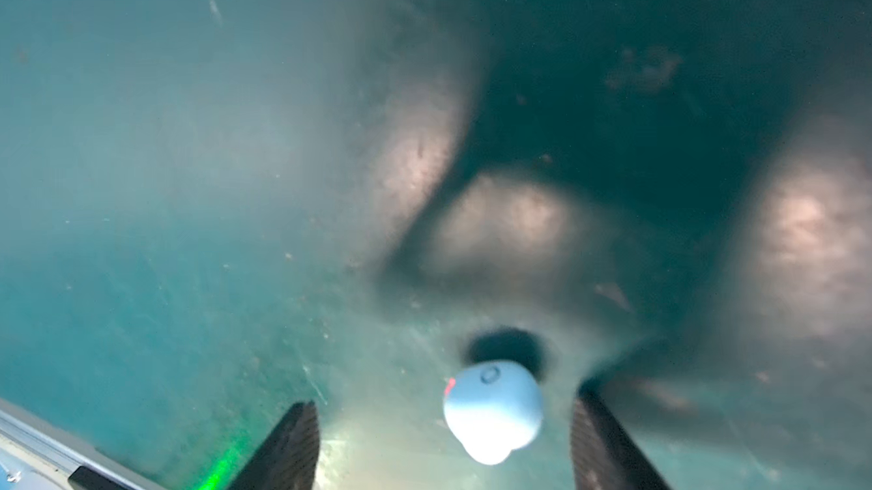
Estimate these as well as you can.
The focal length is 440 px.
Input: Do I correct left or right to get aligned with the pale blue bud at pixel (492, 408)?
Output: right
Input: Along the viewing direction, how far away is the pale blue bud at pixel (492, 408)? Report lengths in m. Leave out the unit.
Output: 0.086
